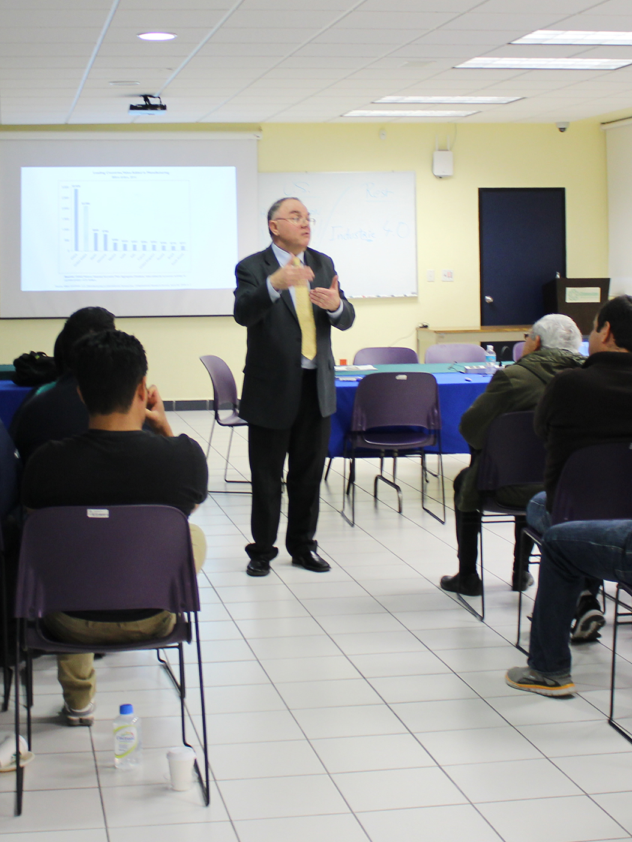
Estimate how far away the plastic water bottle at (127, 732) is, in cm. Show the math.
Endpoints: (126, 704), (128, 768)
Real size ≈ 17.0 cm
Size in pixels = sqrt((128 - 126)^2 + (768 - 704)^2) = 64 px
Focal length ≈ 1110 px
Depth = focal length * real size / size in pixels = 1110 * 17.0 / 64 = 294.8 cm
